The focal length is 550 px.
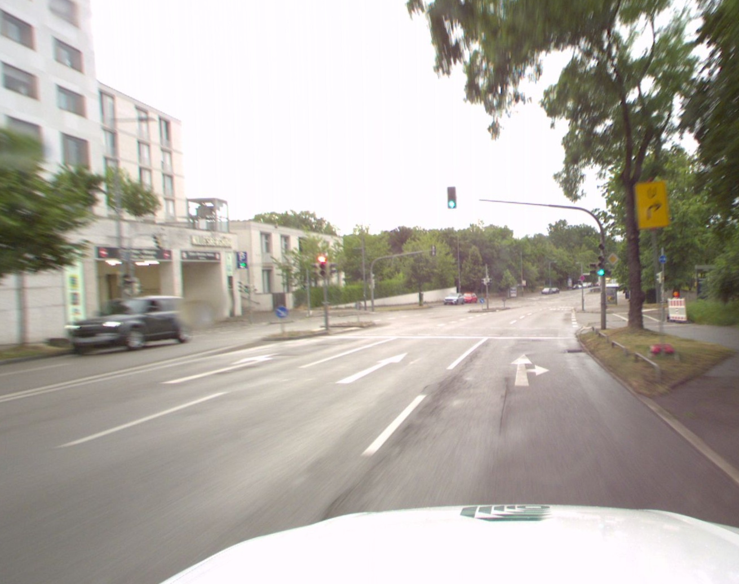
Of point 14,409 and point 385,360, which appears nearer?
point 14,409

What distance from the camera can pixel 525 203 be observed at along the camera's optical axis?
22.0 metres

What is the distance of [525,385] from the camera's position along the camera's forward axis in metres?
9.10

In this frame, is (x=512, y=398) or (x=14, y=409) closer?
(x=512, y=398)

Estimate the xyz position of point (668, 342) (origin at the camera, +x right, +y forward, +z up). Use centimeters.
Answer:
(737, 1218, -123)

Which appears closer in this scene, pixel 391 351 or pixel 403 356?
pixel 403 356

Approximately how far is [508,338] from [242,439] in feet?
45.1

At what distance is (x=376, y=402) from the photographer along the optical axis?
26.3ft

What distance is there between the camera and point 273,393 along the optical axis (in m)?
9.36

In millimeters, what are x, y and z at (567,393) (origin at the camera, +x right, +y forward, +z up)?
(3177, 8228, -1602)

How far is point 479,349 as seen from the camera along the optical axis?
51.0 feet

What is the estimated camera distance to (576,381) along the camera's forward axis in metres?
9.42

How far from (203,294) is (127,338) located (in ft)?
96.6

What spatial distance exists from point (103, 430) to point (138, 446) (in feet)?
3.81

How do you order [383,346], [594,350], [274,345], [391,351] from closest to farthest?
[594,350] → [391,351] → [383,346] → [274,345]

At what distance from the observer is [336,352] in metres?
15.6

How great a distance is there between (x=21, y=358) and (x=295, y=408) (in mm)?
15165

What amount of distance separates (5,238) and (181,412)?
51.1 ft

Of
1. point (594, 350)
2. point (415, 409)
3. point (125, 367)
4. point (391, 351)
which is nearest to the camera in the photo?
point (415, 409)

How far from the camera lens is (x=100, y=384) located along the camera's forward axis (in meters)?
11.5

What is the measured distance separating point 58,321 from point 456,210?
71.4 feet

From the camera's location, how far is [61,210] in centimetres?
2187

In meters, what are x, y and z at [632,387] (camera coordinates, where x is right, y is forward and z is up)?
(4.27, 8.16, -1.55)
